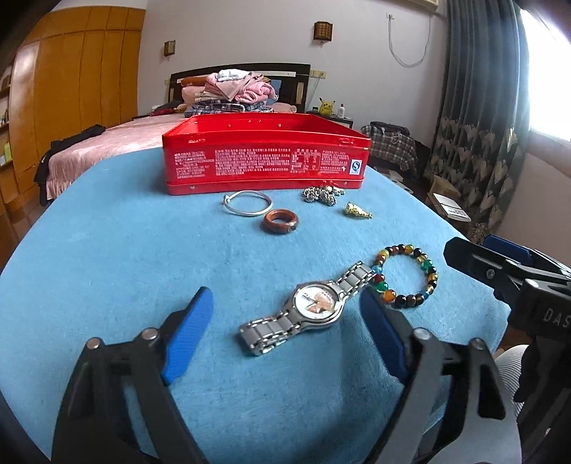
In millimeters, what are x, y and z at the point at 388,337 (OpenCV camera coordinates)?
(40, 41, 73)

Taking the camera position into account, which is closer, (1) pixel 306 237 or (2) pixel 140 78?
(1) pixel 306 237

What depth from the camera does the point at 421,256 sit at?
0.523 ft

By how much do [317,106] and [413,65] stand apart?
1.250 meters

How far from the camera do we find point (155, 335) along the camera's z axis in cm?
6.5

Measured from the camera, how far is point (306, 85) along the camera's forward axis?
1970 millimetres

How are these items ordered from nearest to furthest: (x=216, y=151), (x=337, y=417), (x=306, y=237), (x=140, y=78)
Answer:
(x=337, y=417) < (x=306, y=237) < (x=216, y=151) < (x=140, y=78)

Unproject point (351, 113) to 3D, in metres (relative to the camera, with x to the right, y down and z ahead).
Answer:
(0.701, -1.323, 2.069)

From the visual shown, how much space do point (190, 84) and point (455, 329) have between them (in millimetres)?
2178

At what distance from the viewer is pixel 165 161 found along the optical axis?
0.642 ft

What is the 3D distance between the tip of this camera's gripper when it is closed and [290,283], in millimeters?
6

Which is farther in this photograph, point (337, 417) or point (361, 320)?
point (361, 320)

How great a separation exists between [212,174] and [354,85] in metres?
2.405

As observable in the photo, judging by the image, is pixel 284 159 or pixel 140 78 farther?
pixel 140 78

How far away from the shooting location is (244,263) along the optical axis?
145mm

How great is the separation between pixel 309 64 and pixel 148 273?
2.570 meters

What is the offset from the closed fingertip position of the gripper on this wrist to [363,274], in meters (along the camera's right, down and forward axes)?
(0.050, -0.008, 0.006)

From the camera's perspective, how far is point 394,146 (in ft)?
6.164

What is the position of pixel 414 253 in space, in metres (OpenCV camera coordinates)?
(0.109, 0.016, 0.165)

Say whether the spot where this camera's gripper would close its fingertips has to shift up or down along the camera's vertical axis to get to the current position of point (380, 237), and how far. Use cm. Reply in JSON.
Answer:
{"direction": "up", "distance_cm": 3.2}

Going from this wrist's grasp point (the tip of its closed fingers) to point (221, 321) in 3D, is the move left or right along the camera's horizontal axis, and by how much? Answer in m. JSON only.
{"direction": "left", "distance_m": 0.035}

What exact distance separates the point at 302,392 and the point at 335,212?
16.7 cm

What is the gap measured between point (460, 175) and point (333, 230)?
5.740ft

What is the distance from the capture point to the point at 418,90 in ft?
5.528

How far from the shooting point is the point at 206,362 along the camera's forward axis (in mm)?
86

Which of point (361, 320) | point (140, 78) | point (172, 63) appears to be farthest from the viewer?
point (140, 78)

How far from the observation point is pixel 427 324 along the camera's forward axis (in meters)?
0.109
